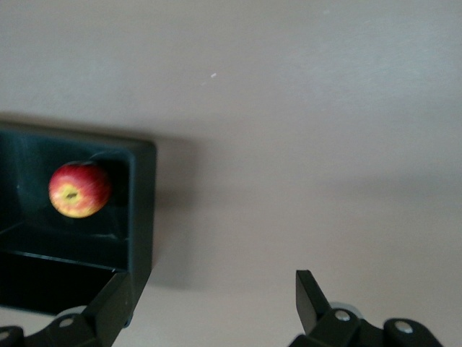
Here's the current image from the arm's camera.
1. How far are you from the apple located at x=79, y=189? Measure from the fingertips. Give it in m. No need to be exact. Return JSON.
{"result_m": 0.27}
